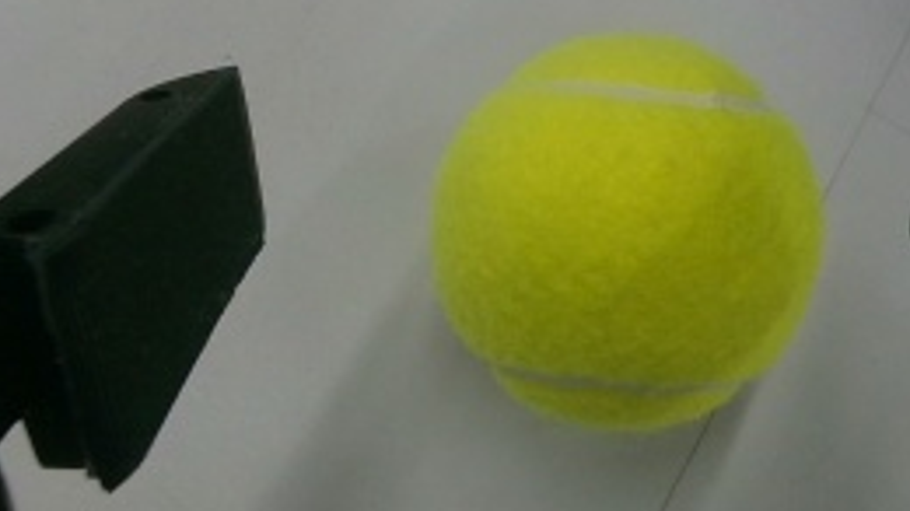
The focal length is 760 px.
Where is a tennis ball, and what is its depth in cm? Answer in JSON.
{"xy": [628, 222], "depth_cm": 10.1}
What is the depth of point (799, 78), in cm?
18.7
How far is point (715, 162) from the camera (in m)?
0.105
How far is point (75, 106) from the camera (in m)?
0.165
